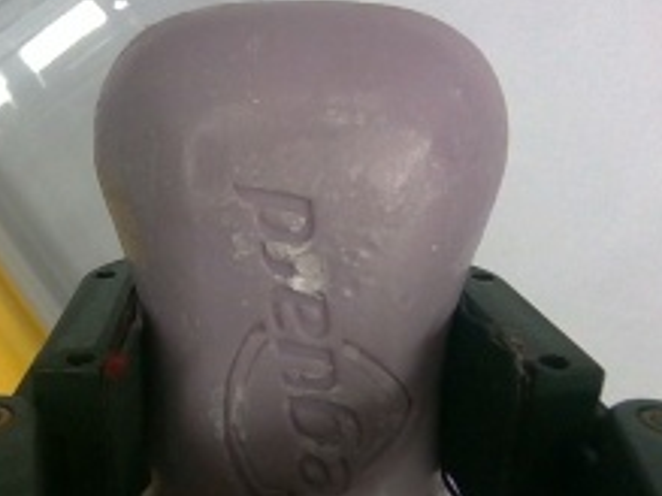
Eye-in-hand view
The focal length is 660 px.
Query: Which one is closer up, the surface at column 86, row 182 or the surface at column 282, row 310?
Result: the surface at column 282, row 310
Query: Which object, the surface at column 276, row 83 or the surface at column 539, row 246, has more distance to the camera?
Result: the surface at column 539, row 246
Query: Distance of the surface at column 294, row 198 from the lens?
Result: 0.075 meters
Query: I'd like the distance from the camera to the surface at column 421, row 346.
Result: 0.083 meters
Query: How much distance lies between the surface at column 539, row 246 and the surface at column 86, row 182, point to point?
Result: 0.133 meters
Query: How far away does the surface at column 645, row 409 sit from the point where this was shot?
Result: 0.076 meters
